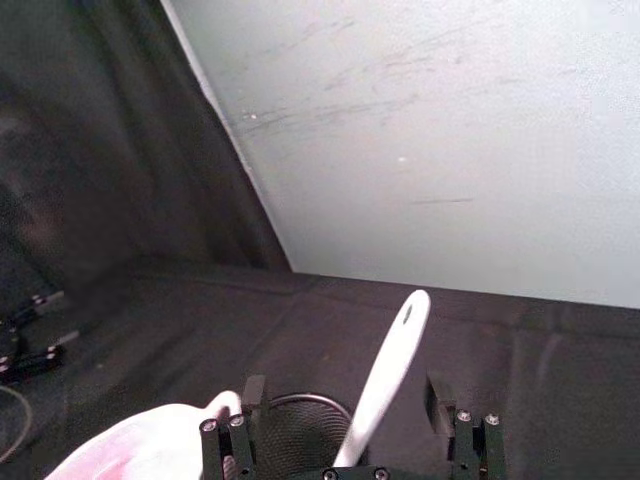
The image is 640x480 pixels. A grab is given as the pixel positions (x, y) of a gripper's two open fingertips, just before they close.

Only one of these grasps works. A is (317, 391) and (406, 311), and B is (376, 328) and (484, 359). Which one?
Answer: B

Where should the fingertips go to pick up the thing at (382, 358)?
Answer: [[357, 365], [447, 395]]

